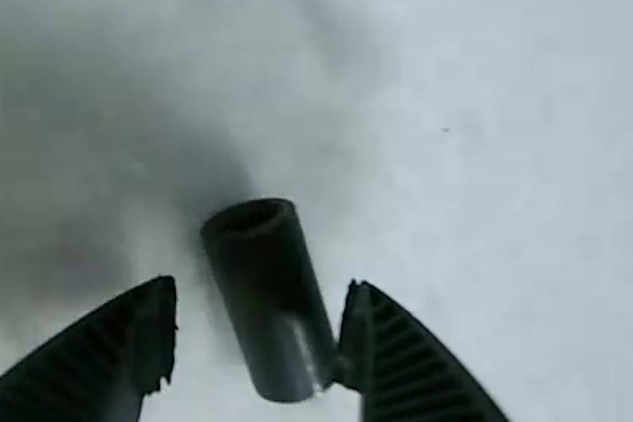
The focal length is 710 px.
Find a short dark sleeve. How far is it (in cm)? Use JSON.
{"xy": [267, 300], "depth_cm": 11.7}
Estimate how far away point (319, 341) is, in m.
0.120
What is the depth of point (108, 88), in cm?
11.1
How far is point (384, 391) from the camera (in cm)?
9.8
